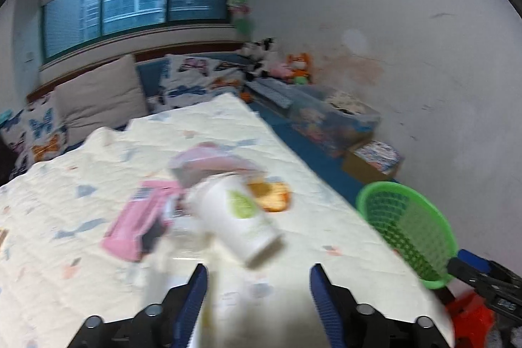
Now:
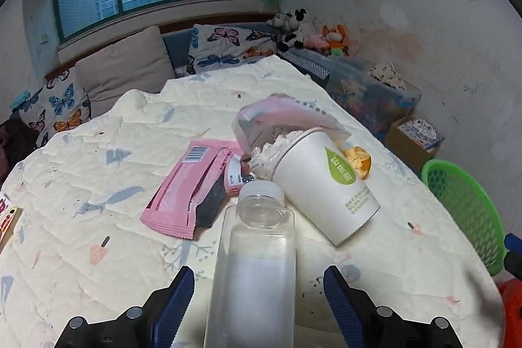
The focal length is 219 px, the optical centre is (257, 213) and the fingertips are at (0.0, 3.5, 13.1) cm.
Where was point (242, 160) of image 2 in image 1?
[178, 199]
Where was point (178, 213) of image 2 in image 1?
[127, 242]
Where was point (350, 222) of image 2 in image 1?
[247, 249]
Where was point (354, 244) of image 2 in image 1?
[266, 266]
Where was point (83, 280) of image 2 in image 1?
[59, 292]
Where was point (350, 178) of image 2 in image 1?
[250, 213]
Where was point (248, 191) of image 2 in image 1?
[174, 225]
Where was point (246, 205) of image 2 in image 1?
[174, 236]
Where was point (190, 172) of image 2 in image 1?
[137, 209]
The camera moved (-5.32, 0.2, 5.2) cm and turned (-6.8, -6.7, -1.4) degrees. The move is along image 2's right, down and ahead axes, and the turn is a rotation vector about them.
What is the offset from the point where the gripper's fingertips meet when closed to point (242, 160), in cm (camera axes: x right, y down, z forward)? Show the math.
Same point in image 1: (178, 199)
Lens distortion: too large to triangulate
Estimated depth ≈ 21.4 cm
Right of the camera = (x - centre x) × depth / focal length = (242 - 257) × 21.4 / 219 = -1.5 cm
Down from the camera = (y - centre y) × depth / focal length = (160 - 213) × 21.4 / 219 = -5.2 cm
From the fingertips = (right, down, depth) - fingertips = (-1.5, -5.2, 21.4) - (0.0, 3.5, 13.1) = (-1.5, -8.7, 8.3) cm
Would closing now pinch that exact spot? no
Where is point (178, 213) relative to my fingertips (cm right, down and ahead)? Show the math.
Same point in image 1: (127, 242)
Lens distortion: too large to triangulate
Estimated depth ≈ 18.0 cm
Right of the camera ≈ -6.8 cm
Down from the camera ≈ 0.0 cm
From the fingertips = (right, down, depth) - fingertips = (-6.8, 0.0, 18.0) - (0.0, 3.5, 13.1) = (-6.8, -3.5, 4.9) cm
Would closing now pinch that exact spot? no
